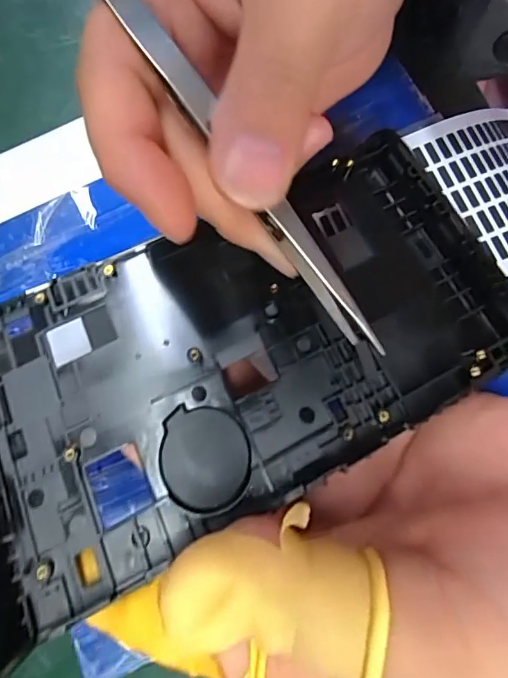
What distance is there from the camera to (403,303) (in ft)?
0.448

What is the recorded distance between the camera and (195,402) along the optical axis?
130mm

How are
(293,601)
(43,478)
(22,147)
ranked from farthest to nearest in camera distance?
(22,147) → (43,478) → (293,601)

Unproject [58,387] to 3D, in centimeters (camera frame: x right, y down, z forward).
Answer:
(-5.1, 1.0, 12.7)

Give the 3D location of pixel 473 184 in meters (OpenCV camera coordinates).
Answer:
(0.085, -0.063, 0.180)

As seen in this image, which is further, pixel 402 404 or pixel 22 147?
pixel 22 147

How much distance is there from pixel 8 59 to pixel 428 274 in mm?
206

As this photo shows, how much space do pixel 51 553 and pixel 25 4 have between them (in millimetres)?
225

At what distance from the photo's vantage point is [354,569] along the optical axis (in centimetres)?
10.4

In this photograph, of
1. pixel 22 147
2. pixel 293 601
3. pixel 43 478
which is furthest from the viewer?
pixel 22 147

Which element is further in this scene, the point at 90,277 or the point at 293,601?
the point at 90,277

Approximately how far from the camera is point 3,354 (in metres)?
0.127

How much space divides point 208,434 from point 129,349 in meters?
0.030

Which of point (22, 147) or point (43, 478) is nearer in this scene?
point (43, 478)

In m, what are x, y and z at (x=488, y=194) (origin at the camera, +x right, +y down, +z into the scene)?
(0.092, -0.059, 0.182)

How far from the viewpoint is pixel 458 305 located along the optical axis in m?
0.138

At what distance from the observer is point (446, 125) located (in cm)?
17.9

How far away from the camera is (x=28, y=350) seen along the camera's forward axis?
128 mm

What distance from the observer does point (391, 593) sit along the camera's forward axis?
10.1 centimetres

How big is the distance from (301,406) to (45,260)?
11.7 cm

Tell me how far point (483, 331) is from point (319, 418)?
0.052 metres

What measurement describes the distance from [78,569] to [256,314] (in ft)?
0.230

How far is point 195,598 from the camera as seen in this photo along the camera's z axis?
0.329 ft
